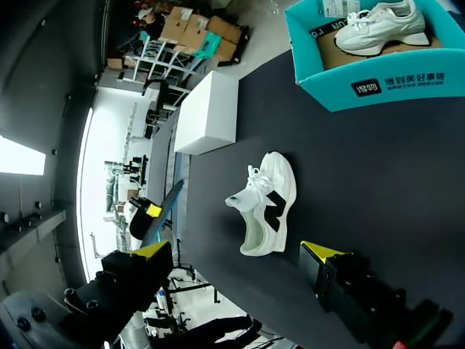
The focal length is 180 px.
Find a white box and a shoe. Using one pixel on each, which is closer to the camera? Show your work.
White box: pixel (207, 119), depth ~ 62.7 cm
Shoe: pixel (263, 202), depth ~ 43.6 cm
Depths: 43.6 < 62.7
Closer: shoe
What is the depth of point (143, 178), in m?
3.586
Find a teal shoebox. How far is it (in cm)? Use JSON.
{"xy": [345, 81], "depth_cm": 24.5}
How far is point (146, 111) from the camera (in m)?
4.028
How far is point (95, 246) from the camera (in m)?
1.572
